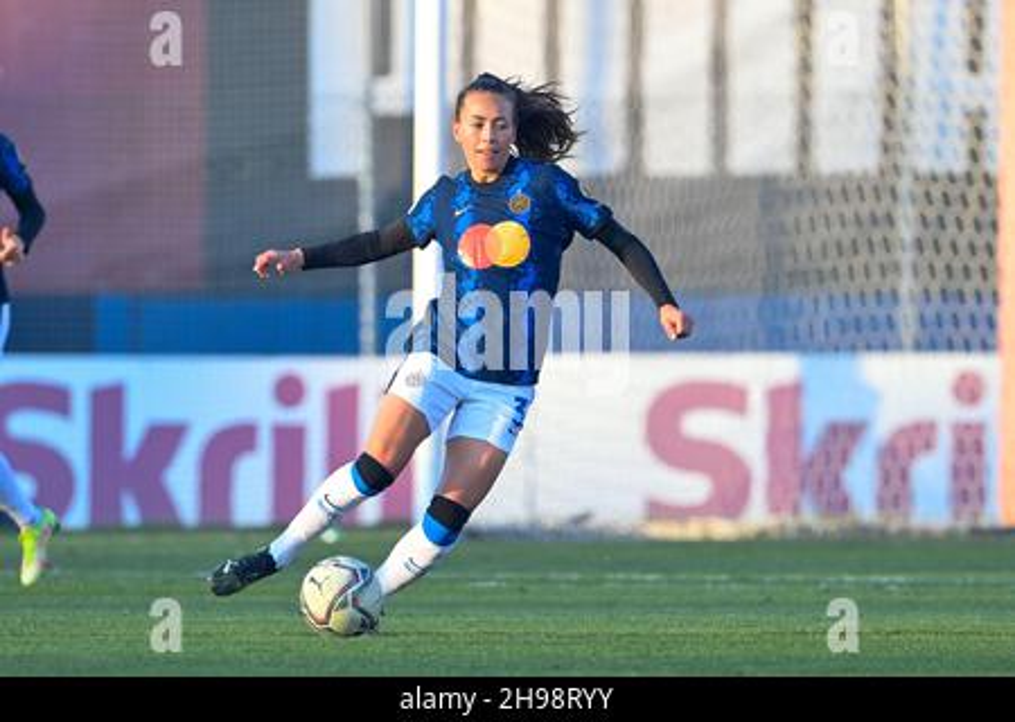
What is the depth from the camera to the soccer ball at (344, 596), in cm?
881.2
